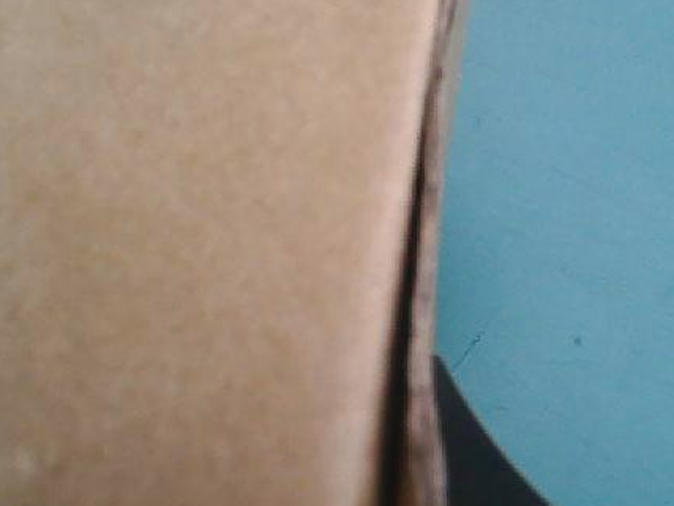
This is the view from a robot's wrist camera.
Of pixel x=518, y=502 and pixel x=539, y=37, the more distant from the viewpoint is pixel x=539, y=37.
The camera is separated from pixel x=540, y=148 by 28.3 centimeters.
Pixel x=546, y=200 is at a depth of 28.4 centimeters.
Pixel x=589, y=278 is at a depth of 28.3 centimeters.
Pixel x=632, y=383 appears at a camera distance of 28.3 centimeters.
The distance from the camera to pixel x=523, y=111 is 28.3 centimeters.
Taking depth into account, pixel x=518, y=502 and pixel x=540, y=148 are 21.9 centimeters apart.
